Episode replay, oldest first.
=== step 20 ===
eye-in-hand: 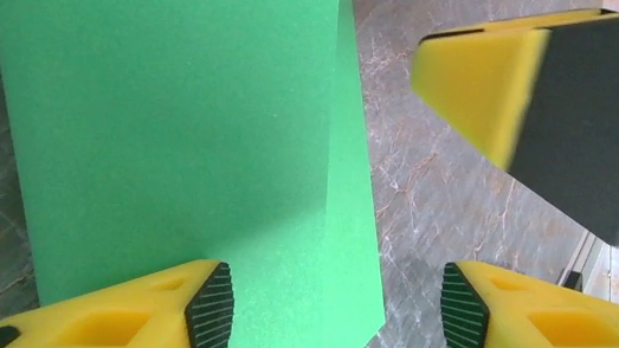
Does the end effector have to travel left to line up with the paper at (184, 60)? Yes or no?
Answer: Yes
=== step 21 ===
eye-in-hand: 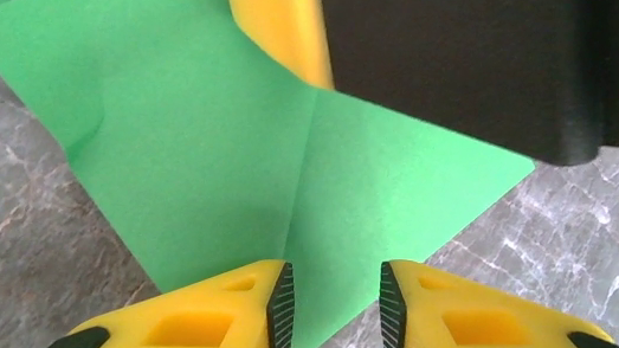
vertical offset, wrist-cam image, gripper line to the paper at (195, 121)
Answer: Offset is 0.028 metres up.
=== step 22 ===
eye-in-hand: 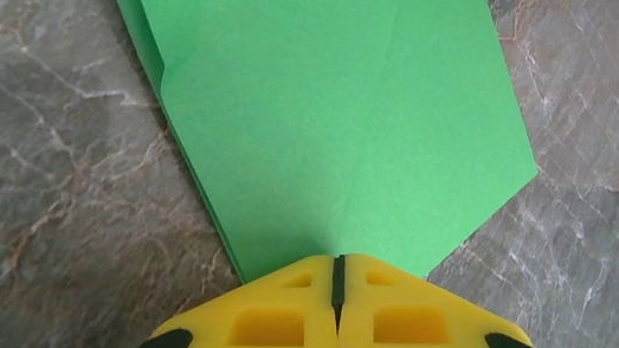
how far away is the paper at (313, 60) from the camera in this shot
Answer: The depth is 0.094 metres.
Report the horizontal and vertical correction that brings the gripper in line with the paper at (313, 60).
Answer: Translate 0.005 metres to the left and 0.040 metres up.
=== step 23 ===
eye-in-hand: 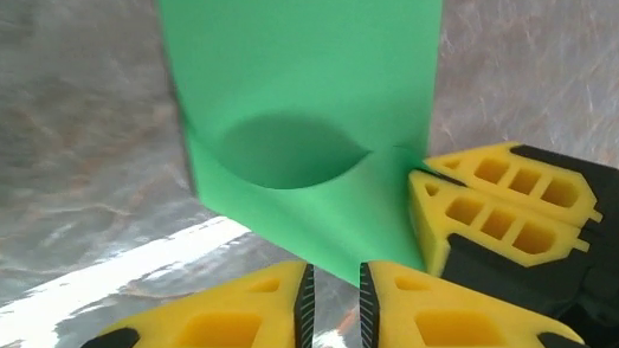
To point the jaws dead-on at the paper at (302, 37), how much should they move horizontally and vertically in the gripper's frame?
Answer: 0.011 metres to the left and 0.029 metres up to line up with the paper at (302, 37).
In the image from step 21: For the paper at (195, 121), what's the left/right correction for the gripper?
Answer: For the paper at (195, 121): 0.029 metres to the left.
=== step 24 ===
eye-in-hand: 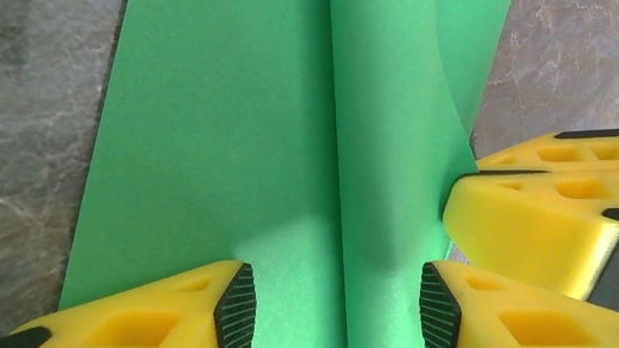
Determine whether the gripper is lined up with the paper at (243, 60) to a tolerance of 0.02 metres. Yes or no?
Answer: No
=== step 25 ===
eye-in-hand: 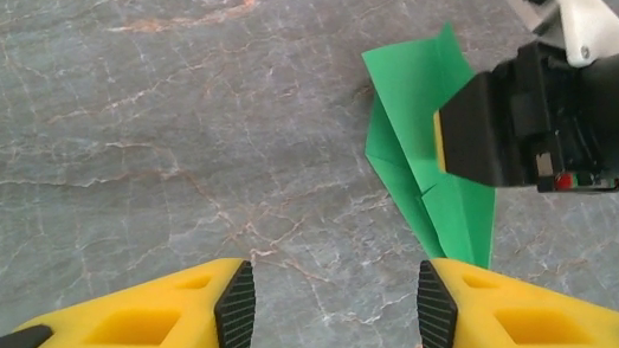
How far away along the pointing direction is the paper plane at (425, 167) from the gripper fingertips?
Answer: About 0.188 metres.
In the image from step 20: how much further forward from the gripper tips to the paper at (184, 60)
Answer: The paper at (184, 60): 0.014 metres.
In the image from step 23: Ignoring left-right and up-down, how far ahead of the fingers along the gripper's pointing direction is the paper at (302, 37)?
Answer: That'd be 0.069 metres.
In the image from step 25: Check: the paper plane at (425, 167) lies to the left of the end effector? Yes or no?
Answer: No
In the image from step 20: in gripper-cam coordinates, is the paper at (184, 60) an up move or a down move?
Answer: Shift up.
